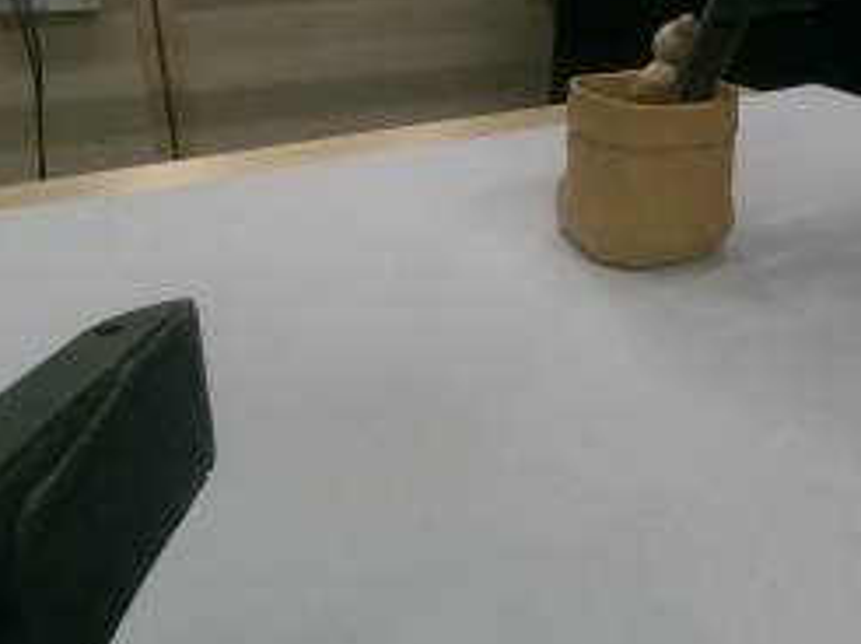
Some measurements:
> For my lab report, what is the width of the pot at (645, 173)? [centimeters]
7.6 cm
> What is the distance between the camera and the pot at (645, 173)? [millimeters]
327 mm
